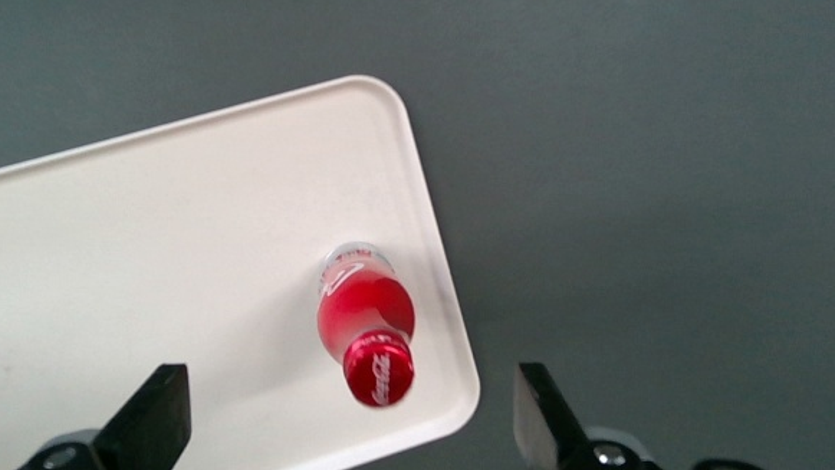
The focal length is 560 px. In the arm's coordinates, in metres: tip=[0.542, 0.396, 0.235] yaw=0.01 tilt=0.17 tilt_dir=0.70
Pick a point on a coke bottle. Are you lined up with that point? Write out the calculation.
Coke bottle: pixel (365, 328)
Where the gripper would land: (329, 275)
Offset right in the picture ≈ 0.012 m
Offset up in the picture ≈ -0.010 m
Picture right, in the arm's axes = (cos(yaw), sin(yaw)) = (cos(0.01), sin(0.01)) = (1.000, 0.010)
Picture up, in the arm's axes = (-sin(yaw), cos(yaw)) = (-0.010, 1.000)
Move = offset right × picture right + offset up × picture up = 0.012 × (1.000, 0.010) + (-0.010) × (-0.010, 1.000) = (0.012, -0.010) m
Goal = tip + move = (0.542, 0.396) + (0.012, -0.010) = (0.554, 0.386) m
Distance to move = √(0.012² + (-0.010)²) = 0.016 m
Lined up (within 0.02 m)? 0.016 < 0.02, so yes
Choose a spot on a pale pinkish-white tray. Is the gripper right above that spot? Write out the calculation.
Pale pinkish-white tray: pixel (132, 268)
Where the gripper would land: (329, 275)
Offset right in the picture ≈ -0.132 m
Offset up in the picture ≈ -0.005 m
Picture right, in the arm's axes = (cos(yaw), sin(yaw)) = (cos(0.01), sin(0.01)) = (1.000, 0.010)
Picture up, in the arm's axes = (-sin(yaw), cos(yaw)) = (-0.010, 1.000)
Move = offset right × picture right + offset up × picture up = -0.132 × (1.000, 0.010) + (-0.005) × (-0.010, 1.000) = (-0.132, -0.006) m
Goal = tip + move = (0.542, 0.396) + (-0.132, -0.006) = (0.410, 0.390) m
Distance to move = √((-0.132)² + (-0.006)²) = 0.132 m
Lined up (within 0.02 m)? 0.132 ≥ 0.02, so no
